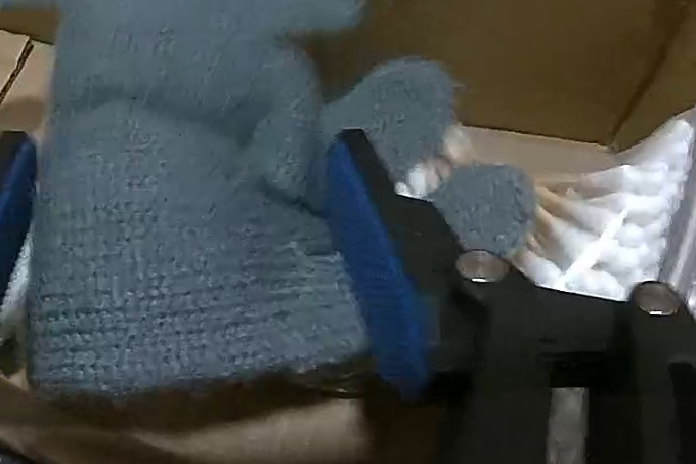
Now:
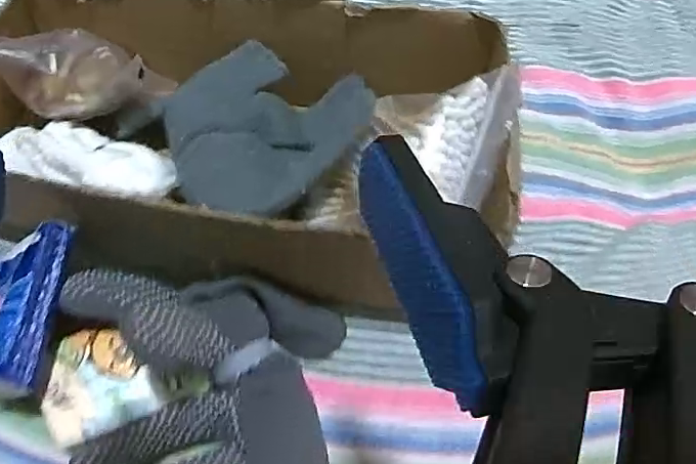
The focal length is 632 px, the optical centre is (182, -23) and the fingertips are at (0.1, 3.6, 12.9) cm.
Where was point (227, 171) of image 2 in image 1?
[156, 222]
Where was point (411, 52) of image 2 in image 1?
[526, 23]
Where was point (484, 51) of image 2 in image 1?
[658, 38]
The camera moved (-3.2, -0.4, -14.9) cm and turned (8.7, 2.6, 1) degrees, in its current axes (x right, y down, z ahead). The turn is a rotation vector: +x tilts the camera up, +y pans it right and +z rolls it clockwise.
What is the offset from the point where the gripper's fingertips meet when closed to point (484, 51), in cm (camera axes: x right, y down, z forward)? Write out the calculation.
In image 1: (658, 38)
Lens distortion: too large to triangulate
Depth ≈ 27.2 cm
Right of the camera ≈ 14.2 cm
Down from the camera ≈ 3.5 cm
Offset = (right, down, depth) - fingertips = (14.2, 3.5, 27.2) - (0.1, 3.6, 12.9) = (14.1, -0.1, 14.3) cm
Between the fingers? no
